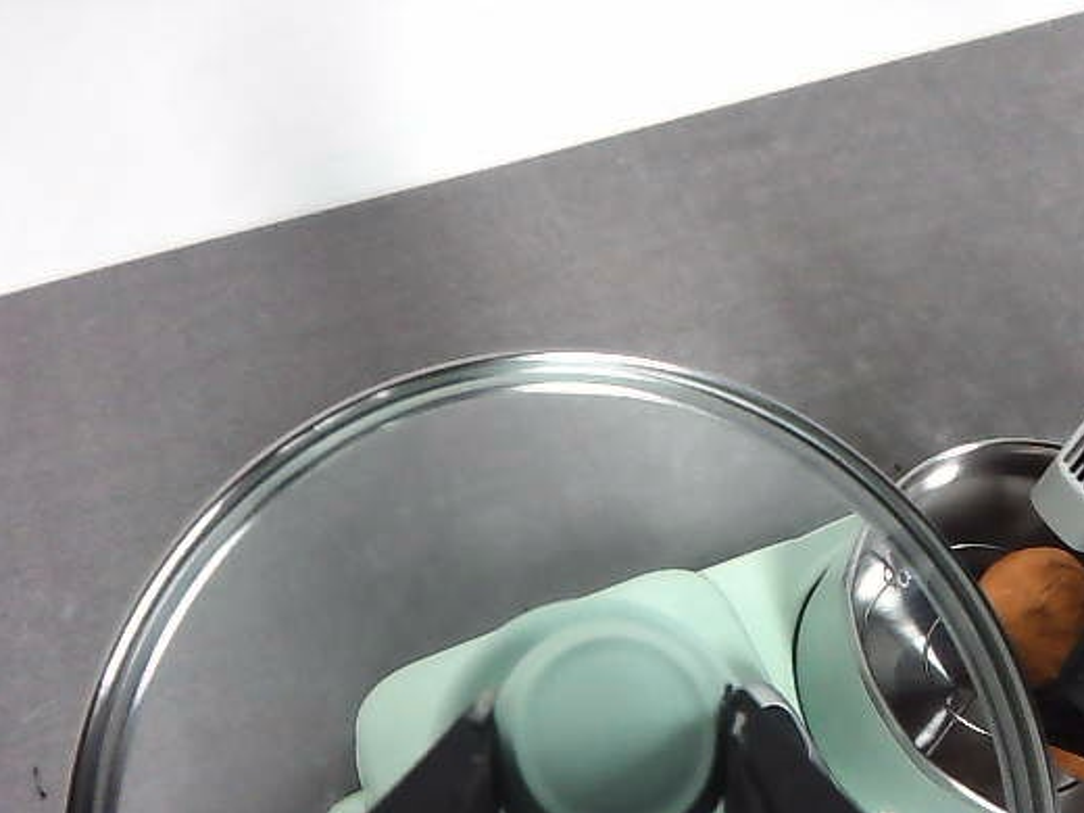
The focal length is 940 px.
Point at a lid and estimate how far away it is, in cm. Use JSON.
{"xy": [605, 532], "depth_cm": 50.2}
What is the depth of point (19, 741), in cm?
43.7
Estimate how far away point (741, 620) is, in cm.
42.8
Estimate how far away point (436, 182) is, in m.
0.600
